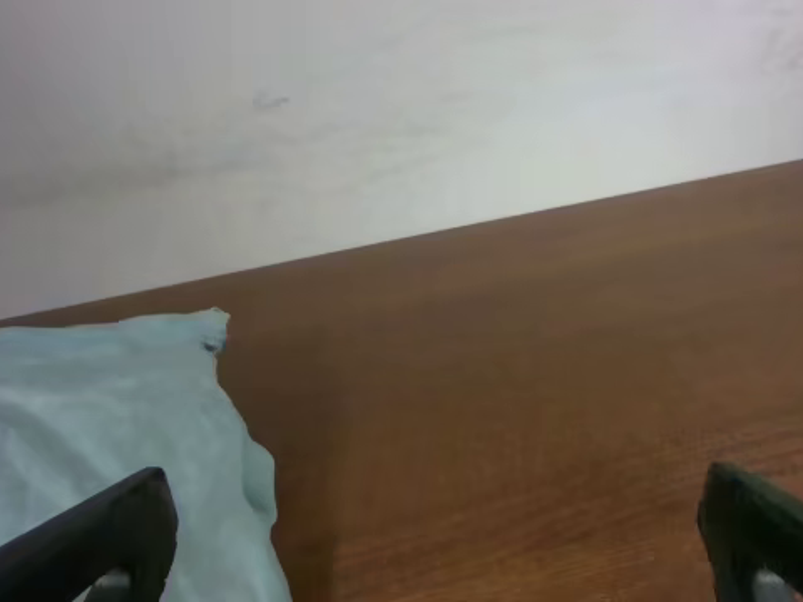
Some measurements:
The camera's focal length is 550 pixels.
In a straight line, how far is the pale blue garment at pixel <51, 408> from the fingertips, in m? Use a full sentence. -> Right now, the pale blue garment at pixel <51, 408> is 0.214 m from the gripper tips.
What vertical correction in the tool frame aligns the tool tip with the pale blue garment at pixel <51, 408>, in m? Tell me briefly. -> Move 0.070 m down.
